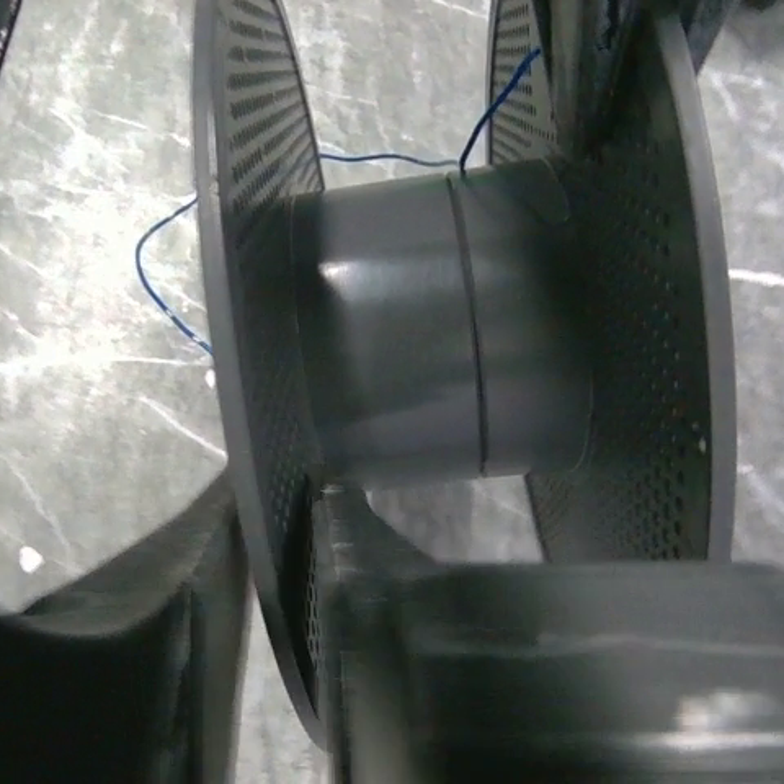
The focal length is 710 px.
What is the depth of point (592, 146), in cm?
12.1
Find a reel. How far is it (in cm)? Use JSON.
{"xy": [471, 327], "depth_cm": 14.6}
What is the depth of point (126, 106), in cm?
34.9
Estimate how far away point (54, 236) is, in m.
0.33
